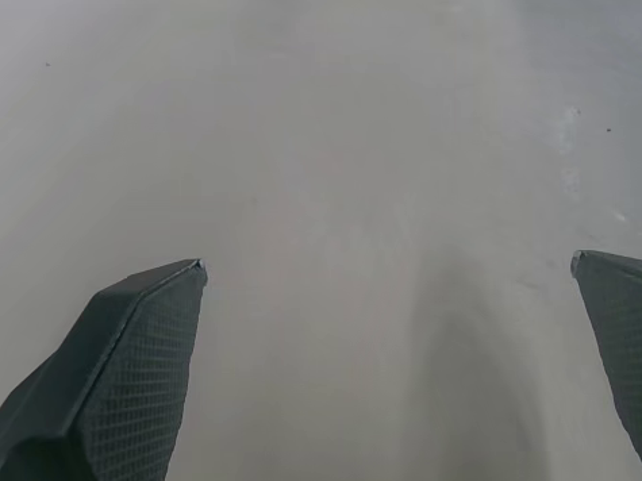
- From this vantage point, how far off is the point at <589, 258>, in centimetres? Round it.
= 9
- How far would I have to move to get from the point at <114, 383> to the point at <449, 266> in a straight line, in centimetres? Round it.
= 11
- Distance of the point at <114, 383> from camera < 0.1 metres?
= yes
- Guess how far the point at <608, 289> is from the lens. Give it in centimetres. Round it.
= 9
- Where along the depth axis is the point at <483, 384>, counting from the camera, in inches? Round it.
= 5
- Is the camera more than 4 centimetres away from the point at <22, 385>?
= yes
